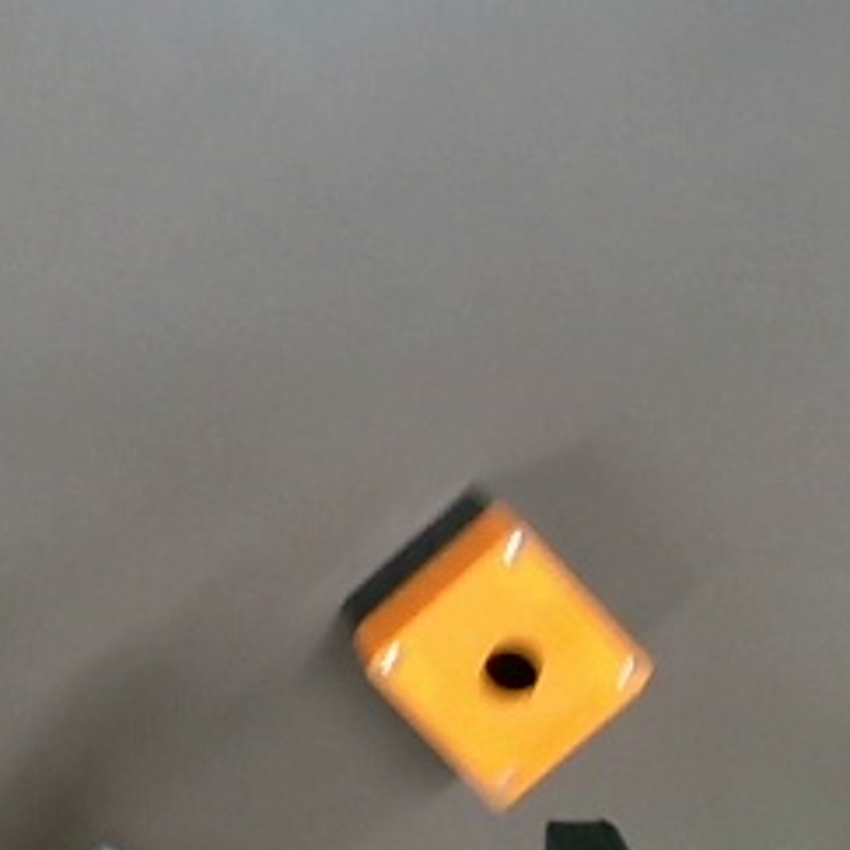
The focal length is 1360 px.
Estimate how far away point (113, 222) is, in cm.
50.4
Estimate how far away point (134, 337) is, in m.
0.512
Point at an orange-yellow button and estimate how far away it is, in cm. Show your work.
Pixel: (480, 634)
Edges: (412, 722), (572, 575)
Size in the image = √((572 - 412)² + (722 - 575)²) = 217 px
Physical size ≈ 7.7 cm
Depth = focal length × physical size / size in the image = 1360 × 7.7 / 217 = 48.3 cm
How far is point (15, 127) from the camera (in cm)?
49.6
